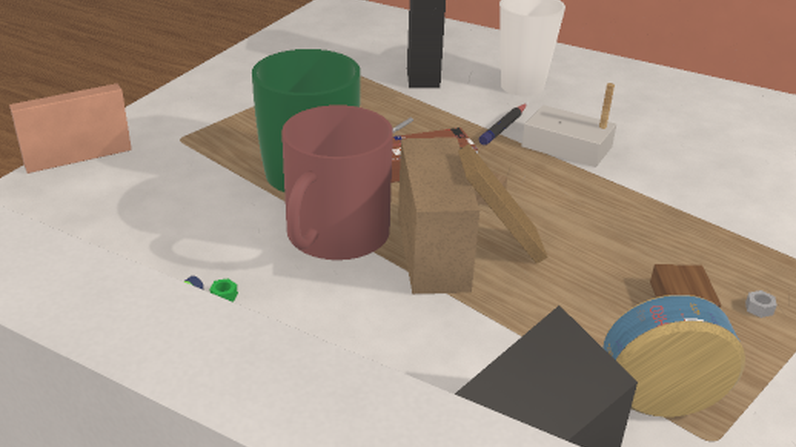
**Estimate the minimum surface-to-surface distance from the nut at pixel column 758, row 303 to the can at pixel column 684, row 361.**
10.1cm.

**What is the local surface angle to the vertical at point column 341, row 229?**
0°.

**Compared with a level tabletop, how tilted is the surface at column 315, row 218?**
90°.

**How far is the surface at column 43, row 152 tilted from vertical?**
0°.

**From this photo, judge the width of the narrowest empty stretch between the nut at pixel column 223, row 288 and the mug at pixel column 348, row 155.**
5.4cm.

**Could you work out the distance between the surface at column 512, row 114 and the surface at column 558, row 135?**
7.7cm.

